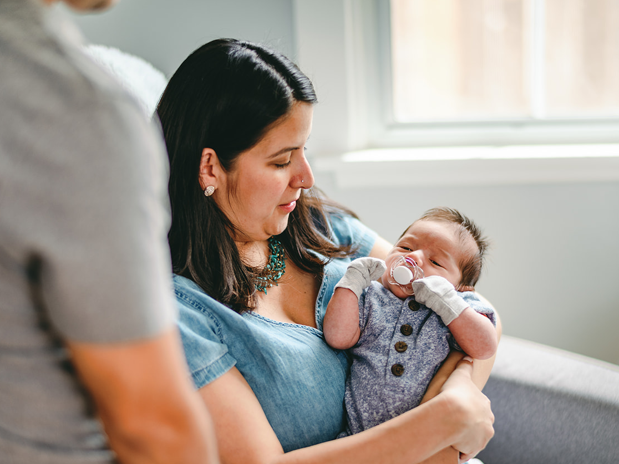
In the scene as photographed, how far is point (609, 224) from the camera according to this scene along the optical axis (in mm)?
1903

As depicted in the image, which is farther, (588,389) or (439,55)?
(439,55)

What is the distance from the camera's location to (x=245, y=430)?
103 cm

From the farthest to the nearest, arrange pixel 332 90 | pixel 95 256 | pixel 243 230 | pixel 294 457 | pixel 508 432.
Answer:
1. pixel 332 90
2. pixel 508 432
3. pixel 243 230
4. pixel 294 457
5. pixel 95 256

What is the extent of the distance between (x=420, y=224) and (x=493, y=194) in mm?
620

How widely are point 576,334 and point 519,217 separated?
37cm

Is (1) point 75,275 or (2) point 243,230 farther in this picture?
(2) point 243,230

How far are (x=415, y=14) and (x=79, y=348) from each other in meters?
1.63

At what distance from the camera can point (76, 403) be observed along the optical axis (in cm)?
68

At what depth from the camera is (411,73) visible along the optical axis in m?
2.06

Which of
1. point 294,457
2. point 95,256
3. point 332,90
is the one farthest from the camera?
point 332,90

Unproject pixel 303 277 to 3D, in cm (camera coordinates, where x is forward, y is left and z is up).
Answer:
(139, 1, -9)

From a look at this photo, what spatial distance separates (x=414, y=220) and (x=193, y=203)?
35.8 inches

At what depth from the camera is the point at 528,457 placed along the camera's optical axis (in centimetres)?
152

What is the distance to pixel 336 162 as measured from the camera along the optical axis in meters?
1.93

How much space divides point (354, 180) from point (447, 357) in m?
0.76

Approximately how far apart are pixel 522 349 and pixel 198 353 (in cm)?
87

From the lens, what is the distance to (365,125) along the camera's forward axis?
204cm

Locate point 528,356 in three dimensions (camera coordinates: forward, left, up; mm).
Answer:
(1592, -487, -276)

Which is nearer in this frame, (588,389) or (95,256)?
(95,256)

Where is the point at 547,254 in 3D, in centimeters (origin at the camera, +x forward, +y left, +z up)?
(195, -65, -6)

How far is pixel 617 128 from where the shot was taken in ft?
6.42

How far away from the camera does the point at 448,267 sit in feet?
4.37
